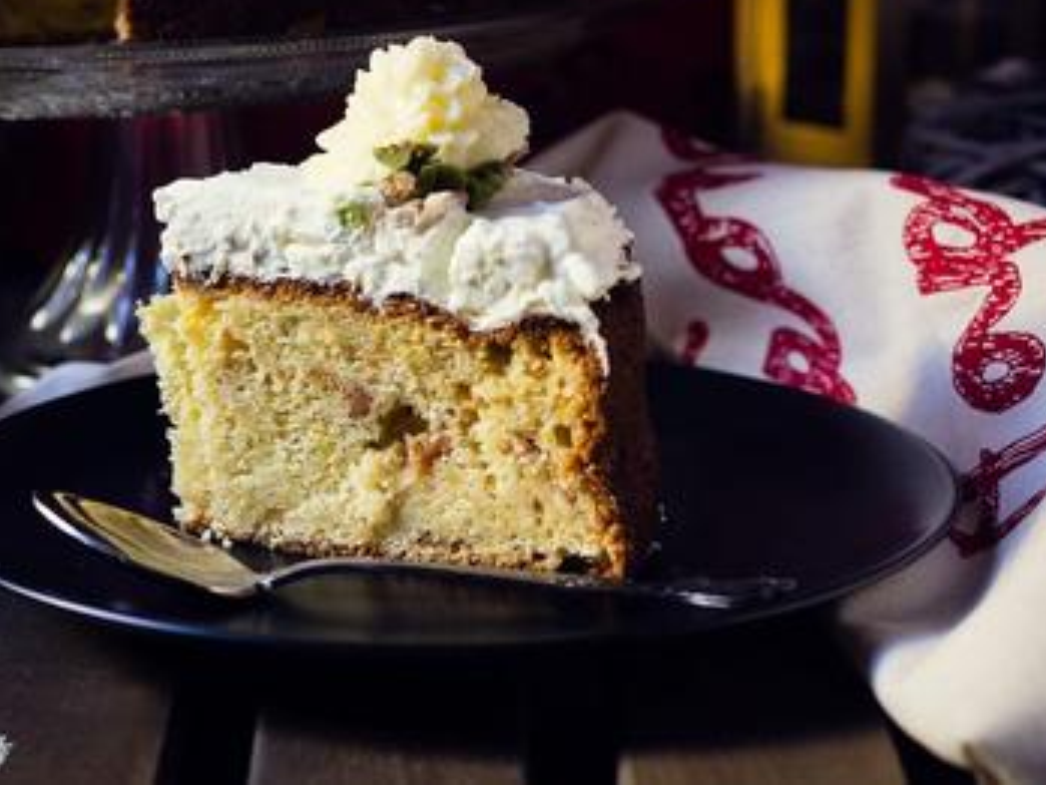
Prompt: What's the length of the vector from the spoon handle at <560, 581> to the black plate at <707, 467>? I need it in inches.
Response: Around 2.9 inches.

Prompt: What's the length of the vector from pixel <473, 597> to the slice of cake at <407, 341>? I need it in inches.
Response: Around 2.2 inches.

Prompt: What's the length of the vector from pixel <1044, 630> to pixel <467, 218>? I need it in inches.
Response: Around 5.2 inches.

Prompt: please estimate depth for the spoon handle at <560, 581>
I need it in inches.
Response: I'd estimate 24.3 inches.

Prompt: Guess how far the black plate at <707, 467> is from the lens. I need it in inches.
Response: Estimated at 26.7 inches.

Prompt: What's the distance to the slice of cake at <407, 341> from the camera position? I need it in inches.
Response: I'd estimate 25.2 inches.

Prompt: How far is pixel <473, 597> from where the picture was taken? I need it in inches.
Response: About 24.1 inches from the camera.

